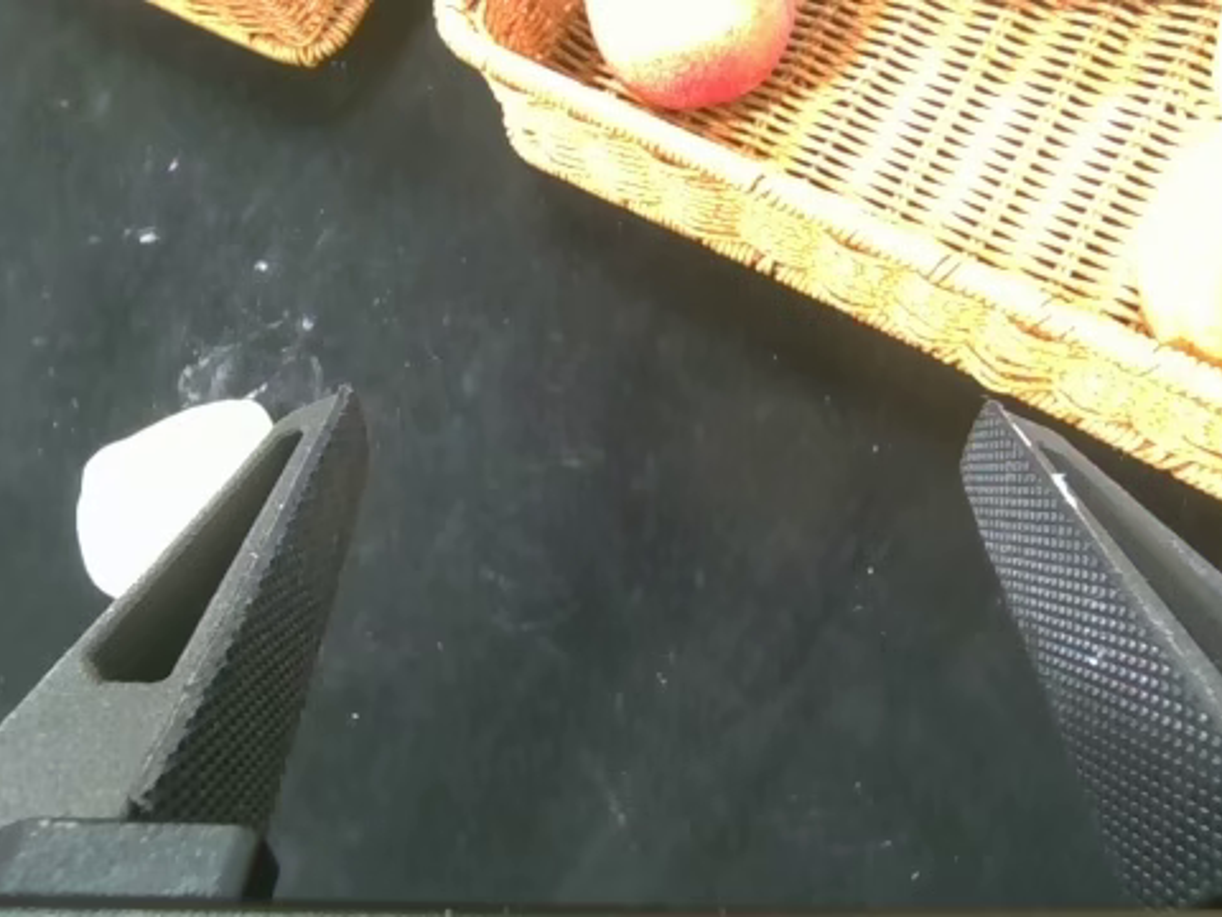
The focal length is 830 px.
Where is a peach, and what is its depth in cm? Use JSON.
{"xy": [691, 49], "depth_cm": 26.8}
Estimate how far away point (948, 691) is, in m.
0.253
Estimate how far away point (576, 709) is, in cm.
28.2
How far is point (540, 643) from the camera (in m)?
0.290
